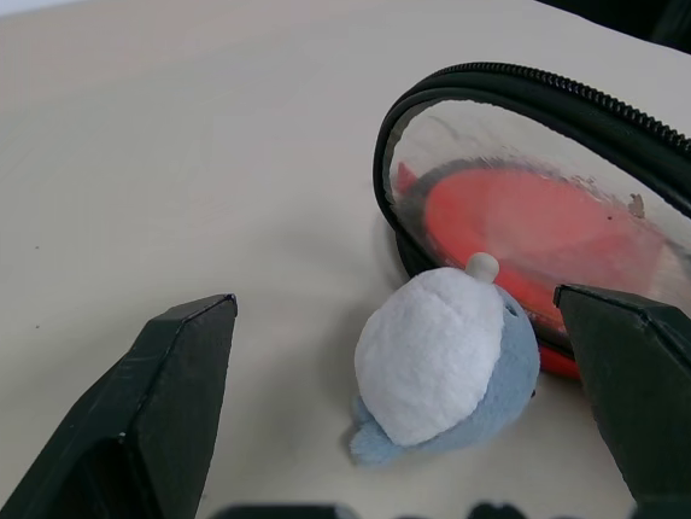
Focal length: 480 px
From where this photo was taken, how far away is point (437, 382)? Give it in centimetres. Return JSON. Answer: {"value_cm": 16.3}
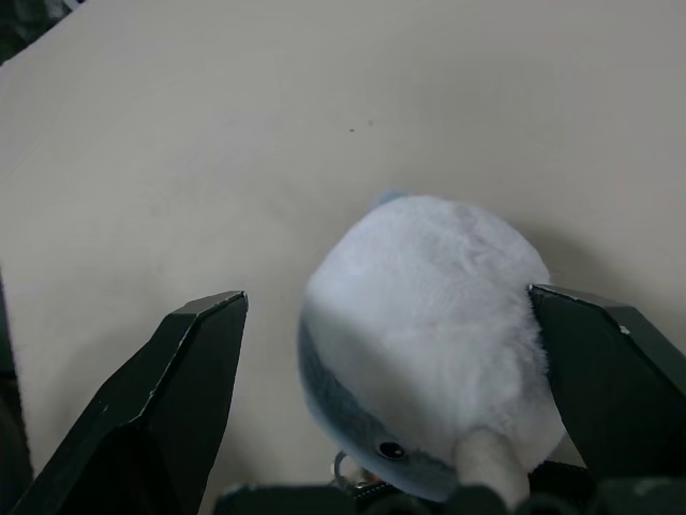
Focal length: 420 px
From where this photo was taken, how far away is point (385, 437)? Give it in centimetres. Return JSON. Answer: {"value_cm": 8.5}
